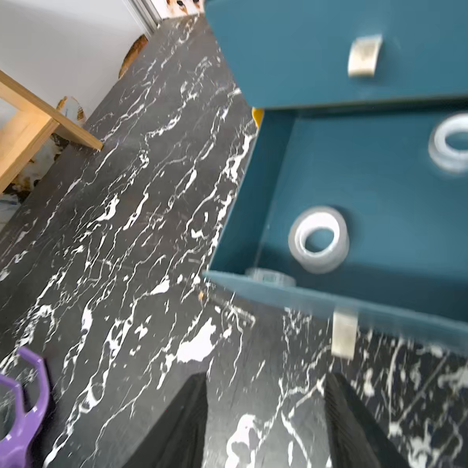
- width of the grey-white tape roll at (320, 217) (cm): 4.7
- the purple fork depth (from camera) (cm): 24.2
- the grey-white tape roll at (320, 217) depth estimate (cm): 22.2
